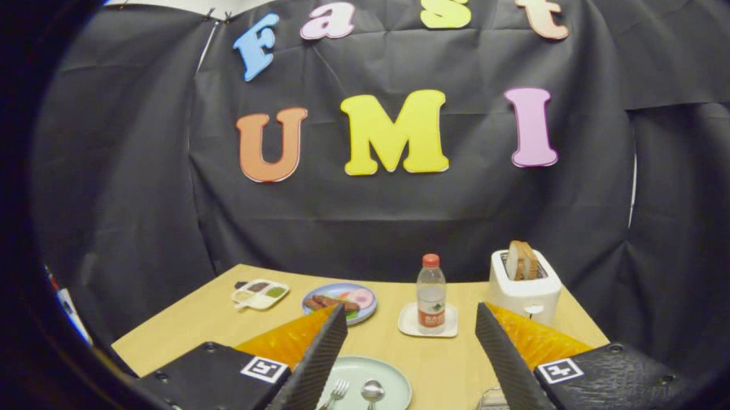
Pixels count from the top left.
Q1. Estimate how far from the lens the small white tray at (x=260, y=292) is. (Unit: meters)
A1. 0.716

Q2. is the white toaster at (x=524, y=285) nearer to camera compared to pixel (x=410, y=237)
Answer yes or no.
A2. Yes.

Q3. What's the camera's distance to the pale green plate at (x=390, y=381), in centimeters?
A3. 35.2

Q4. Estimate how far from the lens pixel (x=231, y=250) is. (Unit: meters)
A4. 1.103

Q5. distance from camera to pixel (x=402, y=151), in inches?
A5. 32.3

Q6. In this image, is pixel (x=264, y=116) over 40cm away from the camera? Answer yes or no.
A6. Yes.

